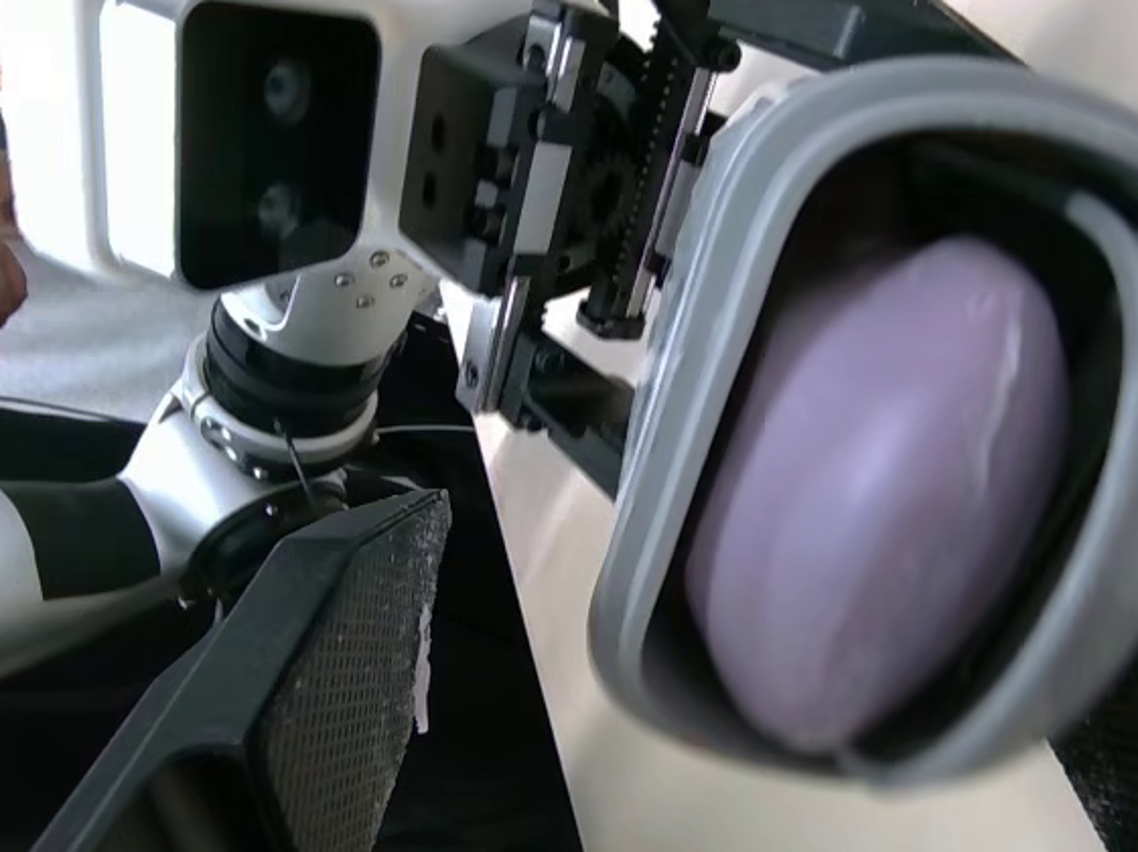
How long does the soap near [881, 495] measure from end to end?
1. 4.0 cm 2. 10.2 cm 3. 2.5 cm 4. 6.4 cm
1.
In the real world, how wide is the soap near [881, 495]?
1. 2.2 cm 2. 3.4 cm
1.
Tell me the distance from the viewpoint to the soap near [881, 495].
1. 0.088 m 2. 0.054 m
2.
